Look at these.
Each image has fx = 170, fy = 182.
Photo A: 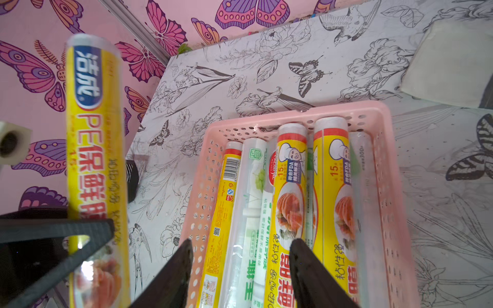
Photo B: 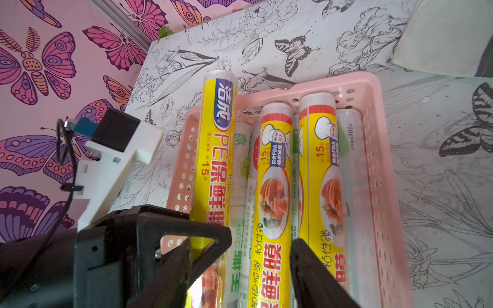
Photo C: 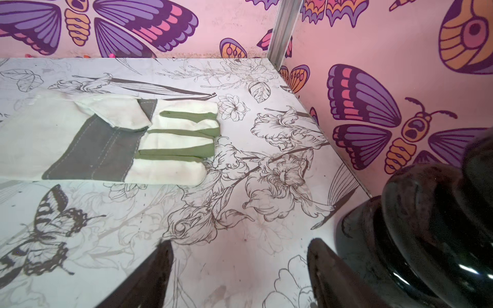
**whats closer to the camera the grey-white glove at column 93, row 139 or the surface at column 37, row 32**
the grey-white glove at column 93, row 139

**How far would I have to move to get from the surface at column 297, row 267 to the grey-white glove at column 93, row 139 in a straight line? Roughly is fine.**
~27 centimetres

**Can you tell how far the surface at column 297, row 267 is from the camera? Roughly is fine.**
~18 centimetres

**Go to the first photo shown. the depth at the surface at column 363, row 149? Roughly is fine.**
~22 centimetres

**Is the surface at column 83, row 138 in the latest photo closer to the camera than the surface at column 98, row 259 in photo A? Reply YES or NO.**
NO

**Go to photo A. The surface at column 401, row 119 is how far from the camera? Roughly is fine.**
~25 centimetres

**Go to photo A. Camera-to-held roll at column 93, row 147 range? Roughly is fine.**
~13 centimetres

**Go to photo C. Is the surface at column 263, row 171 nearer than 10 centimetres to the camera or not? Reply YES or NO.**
NO

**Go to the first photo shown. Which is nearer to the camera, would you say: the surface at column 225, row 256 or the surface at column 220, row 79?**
the surface at column 225, row 256

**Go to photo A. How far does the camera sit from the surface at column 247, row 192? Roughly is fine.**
~26 centimetres

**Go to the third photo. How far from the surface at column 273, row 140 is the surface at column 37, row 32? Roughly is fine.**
~45 centimetres

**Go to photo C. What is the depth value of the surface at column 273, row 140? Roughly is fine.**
~28 centimetres

